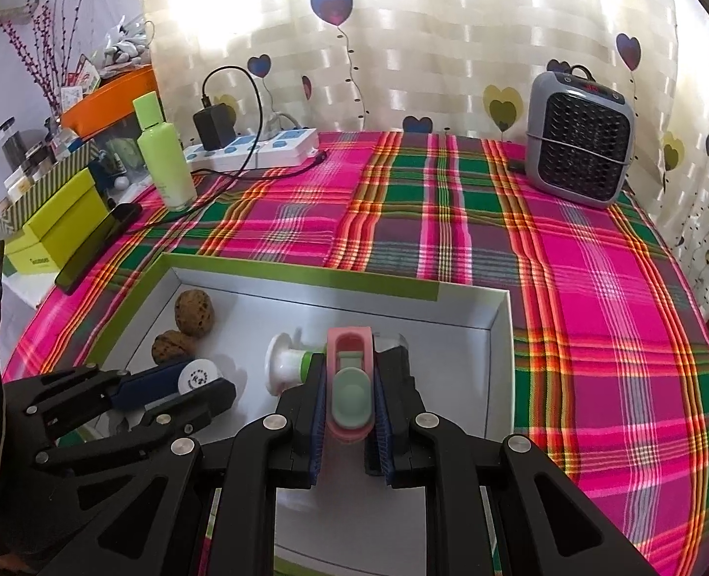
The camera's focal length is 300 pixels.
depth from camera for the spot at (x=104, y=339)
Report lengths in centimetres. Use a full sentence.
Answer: Judging by eye, the spot at (x=104, y=339) is 15.0 cm from the camera.
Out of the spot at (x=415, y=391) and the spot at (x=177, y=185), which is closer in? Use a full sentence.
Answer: Comparing the spot at (x=415, y=391) and the spot at (x=177, y=185), the smaller distance from the camera belongs to the spot at (x=415, y=391).
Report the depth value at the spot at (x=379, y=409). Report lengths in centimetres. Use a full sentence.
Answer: From where the picture was taken, the spot at (x=379, y=409) is about 8.7 cm away.
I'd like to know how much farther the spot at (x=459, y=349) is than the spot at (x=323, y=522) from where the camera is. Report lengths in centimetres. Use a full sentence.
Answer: Along the optical axis, the spot at (x=459, y=349) lies beyond the spot at (x=323, y=522) by 5.3 cm.
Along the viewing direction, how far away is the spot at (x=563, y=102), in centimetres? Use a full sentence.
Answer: From the viewpoint of this photo, the spot at (x=563, y=102) is 18.5 cm away.
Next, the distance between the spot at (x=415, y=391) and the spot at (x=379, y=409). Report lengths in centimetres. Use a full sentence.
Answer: The spot at (x=415, y=391) and the spot at (x=379, y=409) are 1.3 cm apart.
